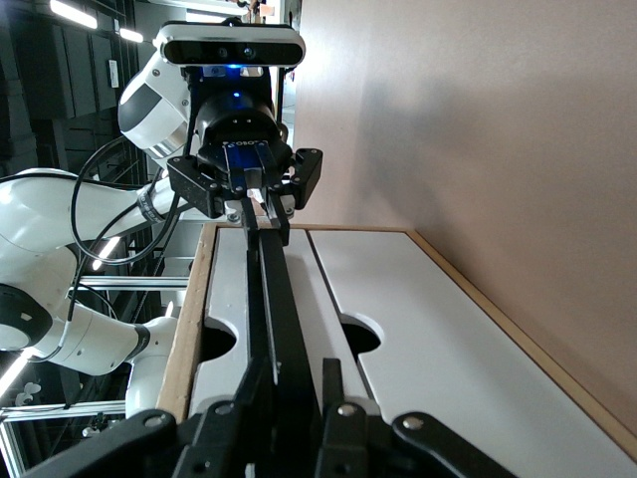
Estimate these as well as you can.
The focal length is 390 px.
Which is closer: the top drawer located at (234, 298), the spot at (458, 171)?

top drawer located at (234, 298)

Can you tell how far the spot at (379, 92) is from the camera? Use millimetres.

495

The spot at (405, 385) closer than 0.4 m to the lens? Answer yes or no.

yes

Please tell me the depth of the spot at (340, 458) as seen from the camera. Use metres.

0.090

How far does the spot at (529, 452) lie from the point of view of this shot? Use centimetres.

15.4

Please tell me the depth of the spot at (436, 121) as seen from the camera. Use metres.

0.348

